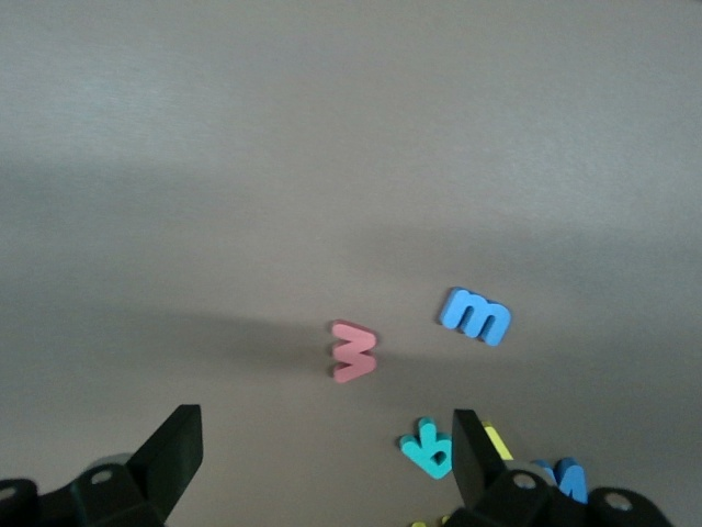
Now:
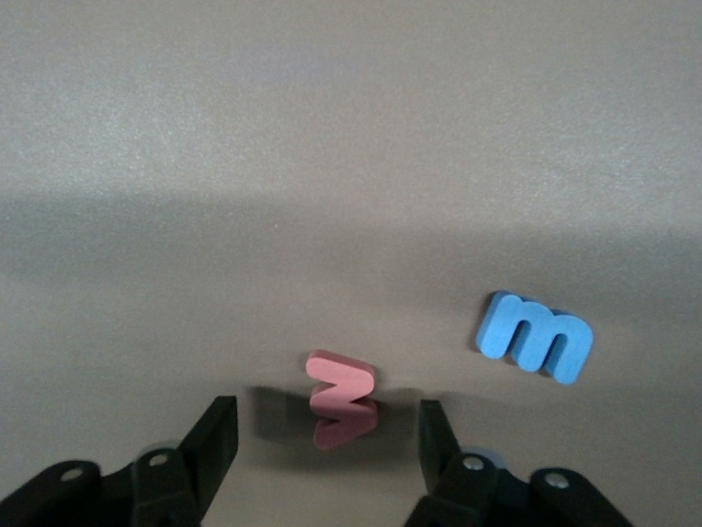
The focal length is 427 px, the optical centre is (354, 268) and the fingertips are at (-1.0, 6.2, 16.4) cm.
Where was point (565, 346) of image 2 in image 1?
[493, 323]
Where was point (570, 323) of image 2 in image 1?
[498, 309]
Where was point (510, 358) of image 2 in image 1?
[460, 329]
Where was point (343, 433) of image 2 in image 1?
[354, 372]
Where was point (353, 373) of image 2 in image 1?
[362, 335]
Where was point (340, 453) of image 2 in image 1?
[351, 384]
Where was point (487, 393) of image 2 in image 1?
[445, 351]
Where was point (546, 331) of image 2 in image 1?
[483, 313]
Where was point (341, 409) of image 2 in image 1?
[353, 357]
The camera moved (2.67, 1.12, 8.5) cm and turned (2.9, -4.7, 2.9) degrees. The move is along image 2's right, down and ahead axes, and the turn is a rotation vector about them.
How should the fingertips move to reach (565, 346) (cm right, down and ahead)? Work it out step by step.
Match in image 1: (493, 323)
Lens distortion: small
With the camera's turn undone = (493, 323) rotated by (-2.9, 4.7, -2.9) degrees = (537, 339)
Shift in x = 537 − 565 = -28 px
Pixels from centre = 537 − 354 = 183 px
Depth = (focal length × move right − pixels from centre × move ahead) ÷ shift = (427 × 2.67 − 183 × 8.5) ÷ (-28) = (1140.09 − 1555.5) ÷ (-28) = -415.41 ÷ (-28) = 14.8 cm
Right of the camera = (x − centre x) × depth ÷ focal length = (565 − 354) × 14.8 ÷ 427 = 7.3 cm
Down from the camera = (y − centre y) × depth ÷ focal length = (346 − 268) × 14.8 ÷ 427 = 2.7 cm
From the fingertips = (right, down, depth) − fingertips = (7.3, 2.7, 14.8) − (-1.0, 6.2, 16.4) = (8.3, -3.5, -1.6) cm
Between the fingers? no
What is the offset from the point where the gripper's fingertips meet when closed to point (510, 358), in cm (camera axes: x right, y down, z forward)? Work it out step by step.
Match in image 1: (460, 329)
Lens distortion: small
With the camera's turn undone = (460, 329) rotated by (-2.9, 4.7, -2.9) degrees = (503, 346)
Shift in y = 346 − 358 = -12 px
Pixels from centre = 346 − 268 = 78 px
Depth = (focal length × move down − pixels from centre × move ahead) ÷ shift = (427 × 1.12 − 78 × 8.5) ÷ (-12) = (478.24 − 663) ÷ (-12) = -184.76 ÷ (-12) = 15.4 cm
Right of the camera = (x − centre x) × depth ÷ focal length = (510 − 354) × 15.4 ÷ 427 = 5.6 cm
Down from the camera = (y − centre y) × depth ÷ focal length = (358 − 268) × 15.4 ÷ 427 = 3.2 cm
From the fingertips = (right, down, depth) − fingertips = (5.6, 3.2, 15.4) − (-1.0, 6.2, 16.4) = (6.6, -3.0, -1.0) cm
Between the fingers? no
